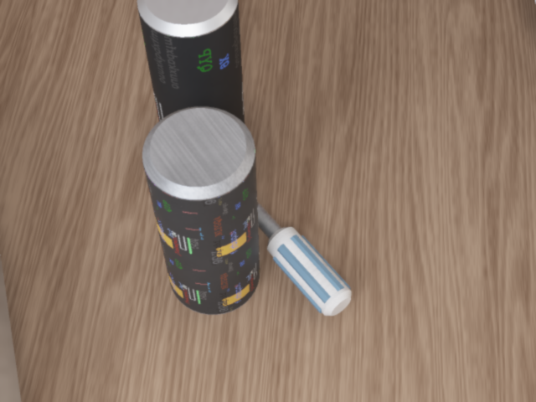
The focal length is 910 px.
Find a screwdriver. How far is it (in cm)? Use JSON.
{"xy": [305, 266], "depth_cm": 52.0}
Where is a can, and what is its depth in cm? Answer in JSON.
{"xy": [205, 207], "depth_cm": 42.2}
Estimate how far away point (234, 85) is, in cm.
52.2
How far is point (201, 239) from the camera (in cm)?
44.7
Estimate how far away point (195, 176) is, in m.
0.417
